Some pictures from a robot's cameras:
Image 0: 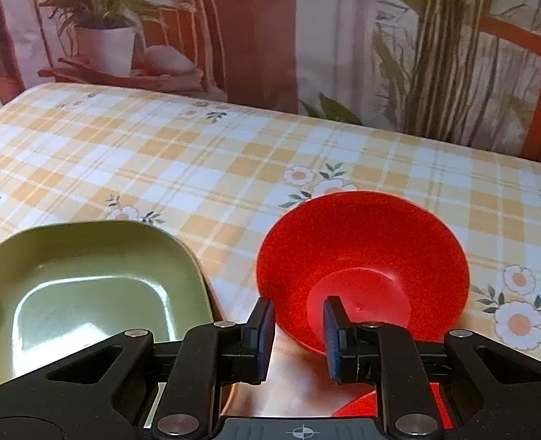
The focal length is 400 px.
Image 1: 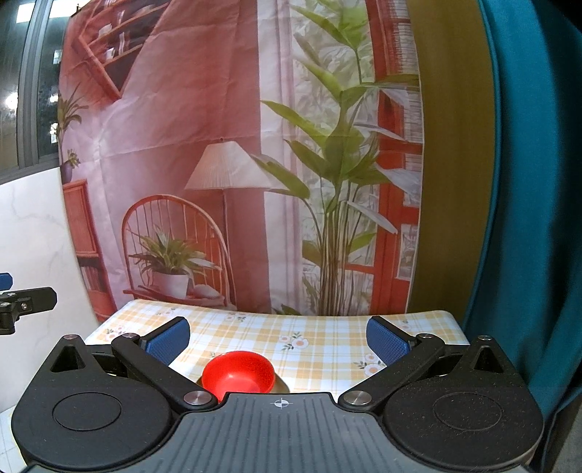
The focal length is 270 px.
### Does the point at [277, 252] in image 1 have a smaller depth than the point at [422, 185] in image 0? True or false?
False

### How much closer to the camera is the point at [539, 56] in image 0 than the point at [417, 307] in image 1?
0.389 metres

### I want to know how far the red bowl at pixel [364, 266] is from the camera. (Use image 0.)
0.271 metres

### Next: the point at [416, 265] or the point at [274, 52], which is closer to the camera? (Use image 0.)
The point at [416, 265]

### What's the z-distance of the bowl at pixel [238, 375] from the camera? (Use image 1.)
0.455 metres

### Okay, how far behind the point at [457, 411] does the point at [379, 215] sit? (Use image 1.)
0.598 metres

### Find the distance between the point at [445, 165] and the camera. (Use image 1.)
0.575 metres

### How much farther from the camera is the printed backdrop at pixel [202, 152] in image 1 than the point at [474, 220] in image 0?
0.373 metres

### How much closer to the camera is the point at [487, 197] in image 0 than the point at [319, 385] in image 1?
0.153 metres

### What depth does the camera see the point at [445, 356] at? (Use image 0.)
0.084 metres

